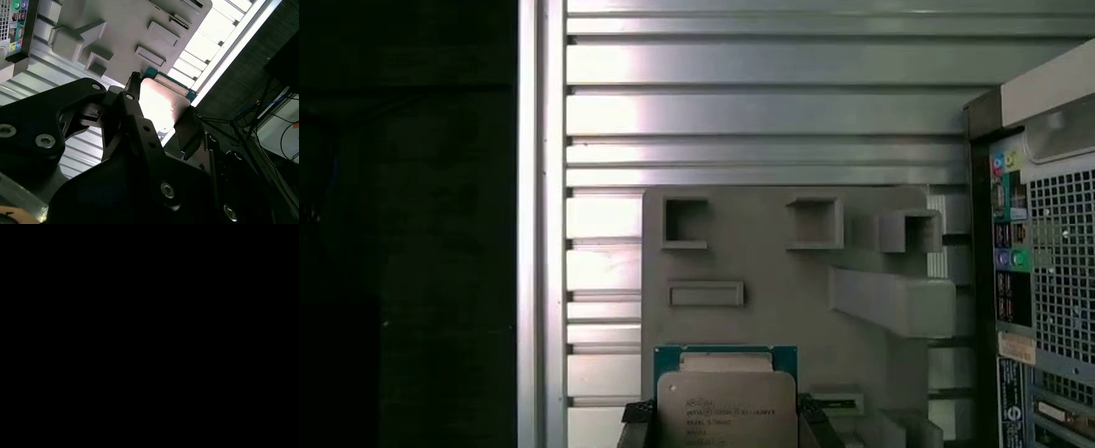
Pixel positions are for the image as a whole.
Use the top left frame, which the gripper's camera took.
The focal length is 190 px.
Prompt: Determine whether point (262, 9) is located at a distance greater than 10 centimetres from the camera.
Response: yes

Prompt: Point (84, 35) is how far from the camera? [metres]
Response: That's 0.238 metres.

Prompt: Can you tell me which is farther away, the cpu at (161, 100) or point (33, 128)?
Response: The farther one is the cpu at (161, 100).

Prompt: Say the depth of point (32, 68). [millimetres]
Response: 377 millimetres or so.

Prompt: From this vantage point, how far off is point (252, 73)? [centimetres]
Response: I'd estimate 121.4 centimetres.

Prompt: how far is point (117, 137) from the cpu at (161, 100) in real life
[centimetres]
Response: Best guess: 6.0 centimetres.

